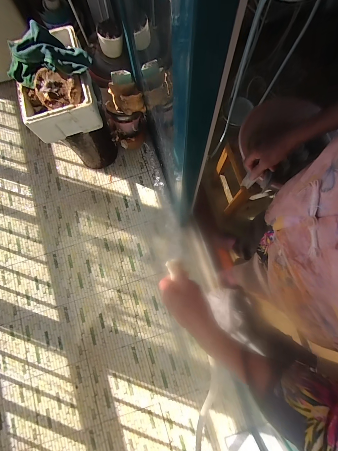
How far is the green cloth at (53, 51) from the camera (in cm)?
80.8
